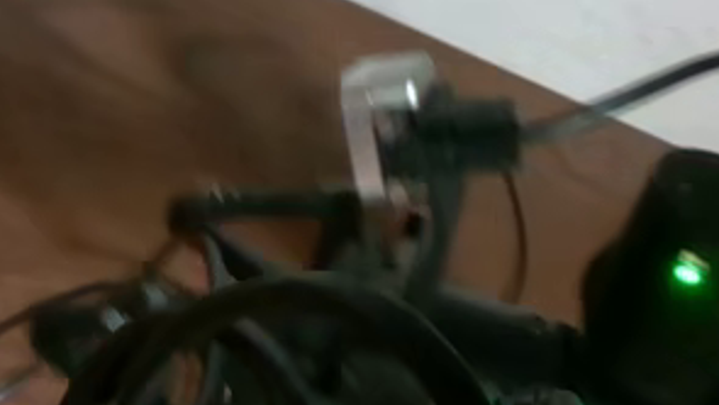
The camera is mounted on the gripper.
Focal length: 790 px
sensor-to-spot at pixel (x=47, y=18) distance ... 49.7 cm
the spot at pixel (x=96, y=179) z-depth ... 48.9 cm
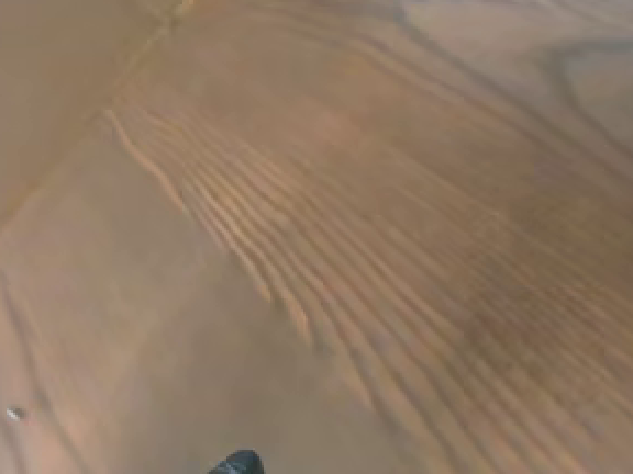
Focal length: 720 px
sensor-to-spot at pixel (x=308, y=391) distance ... 45.7 cm
the spot at pixel (x=256, y=325) z-depth ... 52.1 cm
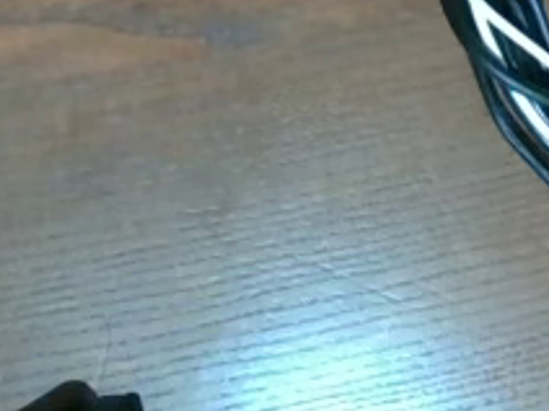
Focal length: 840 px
sensor-to-spot at pixel (x=397, y=99) distance ... 25.3 cm
the spot at pixel (x=433, y=326) z-depth ... 26.7 cm
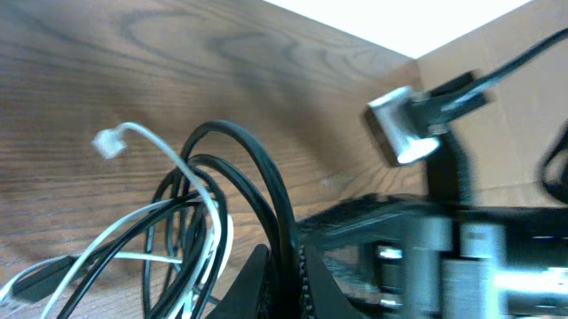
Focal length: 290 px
sensor-to-spot at pixel (x=76, y=87) distance ... 25.9 cm
the spot at pixel (x=222, y=292) z-depth ... 30.7 cm
